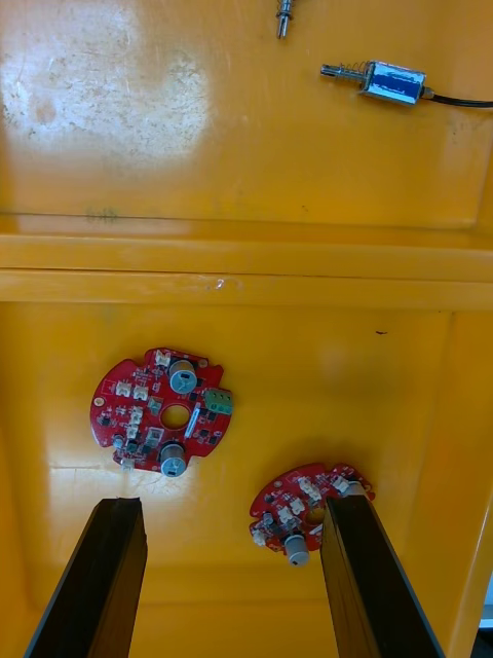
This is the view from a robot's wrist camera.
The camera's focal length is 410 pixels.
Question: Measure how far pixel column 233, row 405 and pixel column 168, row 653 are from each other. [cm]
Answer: I get 20.9cm.

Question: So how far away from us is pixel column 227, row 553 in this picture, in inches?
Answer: 12.5in or so.

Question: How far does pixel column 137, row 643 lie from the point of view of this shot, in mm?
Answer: Depth: 312mm.

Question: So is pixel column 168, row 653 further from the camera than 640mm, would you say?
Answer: no

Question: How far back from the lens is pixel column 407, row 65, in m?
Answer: Pixel column 407, row 65 sits about 0.220m away.

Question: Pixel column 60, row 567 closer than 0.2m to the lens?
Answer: no

